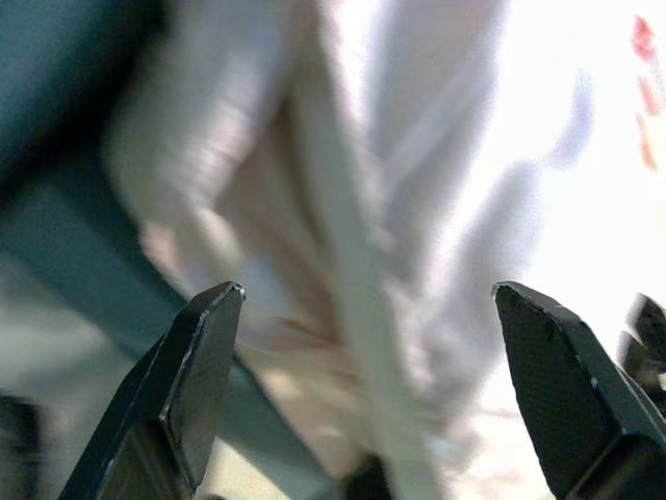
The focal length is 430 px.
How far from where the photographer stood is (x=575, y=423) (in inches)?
2.90

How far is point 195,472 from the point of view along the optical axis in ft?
0.255

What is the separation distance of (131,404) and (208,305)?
0.026m

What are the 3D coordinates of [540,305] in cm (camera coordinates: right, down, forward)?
(4.4, 1.2, 9.0)

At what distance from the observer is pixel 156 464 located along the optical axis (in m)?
0.069

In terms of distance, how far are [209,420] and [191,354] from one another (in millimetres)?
16

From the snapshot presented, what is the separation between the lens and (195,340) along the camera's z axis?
8.0 centimetres

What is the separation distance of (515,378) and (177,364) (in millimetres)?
74

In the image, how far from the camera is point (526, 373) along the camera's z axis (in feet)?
0.306

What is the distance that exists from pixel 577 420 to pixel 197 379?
68 millimetres

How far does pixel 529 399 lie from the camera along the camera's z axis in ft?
0.298

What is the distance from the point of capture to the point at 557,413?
8.0 cm

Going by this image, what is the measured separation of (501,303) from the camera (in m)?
0.109

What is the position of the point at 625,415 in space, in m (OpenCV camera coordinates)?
(0.045, 0.026, 0.065)

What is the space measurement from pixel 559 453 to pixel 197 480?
67 millimetres

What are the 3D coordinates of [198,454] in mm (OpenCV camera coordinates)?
(-26, 38, 78)

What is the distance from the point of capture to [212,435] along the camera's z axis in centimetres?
8.6
